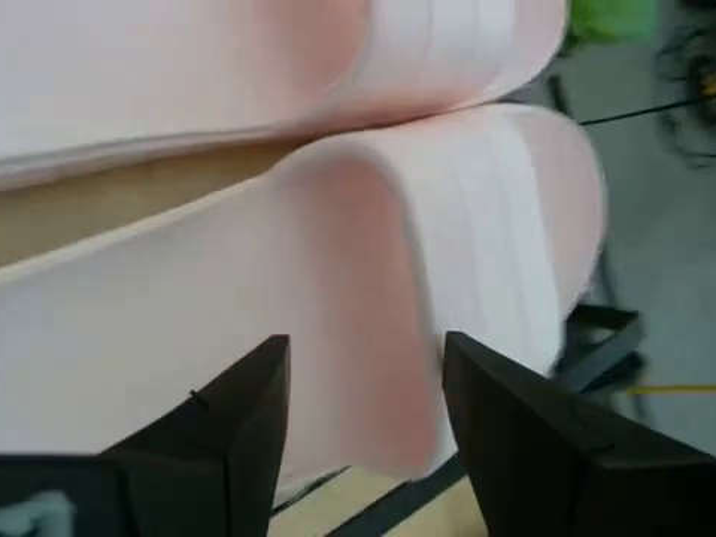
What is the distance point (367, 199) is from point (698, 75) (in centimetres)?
241.4

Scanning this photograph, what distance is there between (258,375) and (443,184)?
0.215 ft

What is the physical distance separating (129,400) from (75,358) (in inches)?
0.71

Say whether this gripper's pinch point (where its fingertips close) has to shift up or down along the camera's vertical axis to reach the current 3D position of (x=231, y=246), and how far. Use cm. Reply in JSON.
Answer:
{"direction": "up", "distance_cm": 2.5}

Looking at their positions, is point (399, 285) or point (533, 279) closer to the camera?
point (399, 285)

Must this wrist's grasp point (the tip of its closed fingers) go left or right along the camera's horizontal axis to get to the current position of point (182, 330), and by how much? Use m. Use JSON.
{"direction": "left", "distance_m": 0.050}

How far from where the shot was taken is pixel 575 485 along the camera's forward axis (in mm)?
61

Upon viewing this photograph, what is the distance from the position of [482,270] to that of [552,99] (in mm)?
1758

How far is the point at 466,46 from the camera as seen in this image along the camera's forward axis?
0.14m

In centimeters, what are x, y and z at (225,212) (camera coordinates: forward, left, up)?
(12.6, 3.5, 1.5)

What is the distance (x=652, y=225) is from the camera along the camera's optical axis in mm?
1890

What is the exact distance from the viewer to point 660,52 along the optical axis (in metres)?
1.93

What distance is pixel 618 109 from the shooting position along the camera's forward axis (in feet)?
5.96

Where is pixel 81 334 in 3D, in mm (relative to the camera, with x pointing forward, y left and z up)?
(116, 70, -17)

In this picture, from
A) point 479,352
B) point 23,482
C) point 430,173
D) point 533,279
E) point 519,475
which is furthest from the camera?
point 533,279

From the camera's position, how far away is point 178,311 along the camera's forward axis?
128 millimetres

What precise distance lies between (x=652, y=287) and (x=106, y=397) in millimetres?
2113

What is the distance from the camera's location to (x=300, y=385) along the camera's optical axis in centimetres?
13.2

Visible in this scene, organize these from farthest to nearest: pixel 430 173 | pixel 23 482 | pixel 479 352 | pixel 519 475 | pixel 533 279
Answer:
1. pixel 533 279
2. pixel 430 173
3. pixel 479 352
4. pixel 519 475
5. pixel 23 482

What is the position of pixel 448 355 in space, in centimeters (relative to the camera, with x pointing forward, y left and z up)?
(10.2, -1.9, -1.8)

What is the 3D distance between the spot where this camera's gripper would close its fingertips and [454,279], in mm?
29

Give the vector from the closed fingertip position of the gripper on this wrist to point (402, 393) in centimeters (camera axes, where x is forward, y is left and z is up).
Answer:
(0.9, -0.9, -1.1)

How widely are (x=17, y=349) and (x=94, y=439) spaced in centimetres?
3.1

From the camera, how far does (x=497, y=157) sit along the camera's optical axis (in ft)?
0.46

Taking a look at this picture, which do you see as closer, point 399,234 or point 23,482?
point 23,482

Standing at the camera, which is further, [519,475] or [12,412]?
[12,412]

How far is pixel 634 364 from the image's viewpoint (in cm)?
45.2
